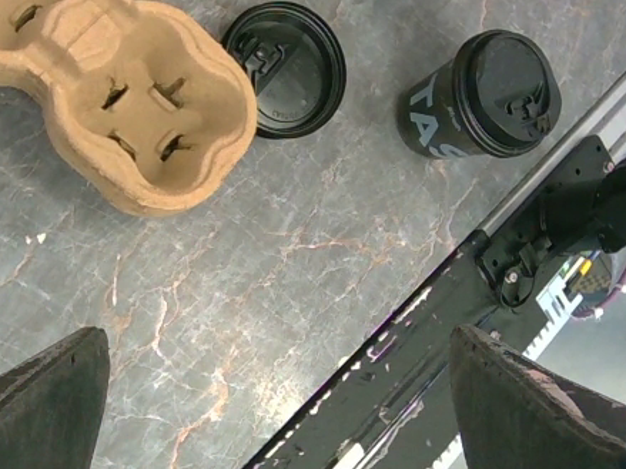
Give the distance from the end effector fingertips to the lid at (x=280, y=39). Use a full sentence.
Measured from the fingertips, the lid at (x=280, y=39) is 13.1 inches away.
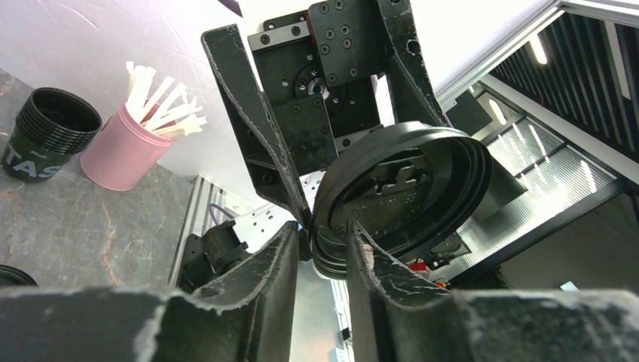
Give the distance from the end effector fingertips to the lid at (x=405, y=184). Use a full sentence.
Measured from the fingertips, the lid at (x=405, y=184) is 1.7 inches away.
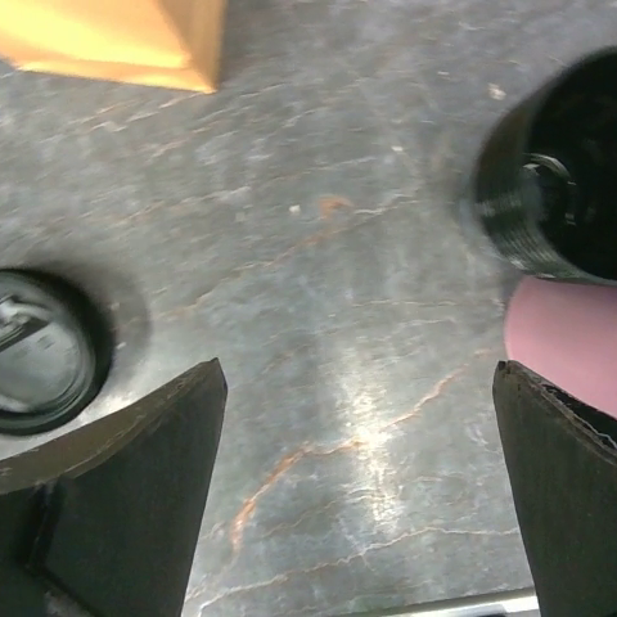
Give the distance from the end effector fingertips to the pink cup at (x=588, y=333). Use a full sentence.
Measured from the fingertips, the pink cup at (x=588, y=333) is 5.8 inches away.
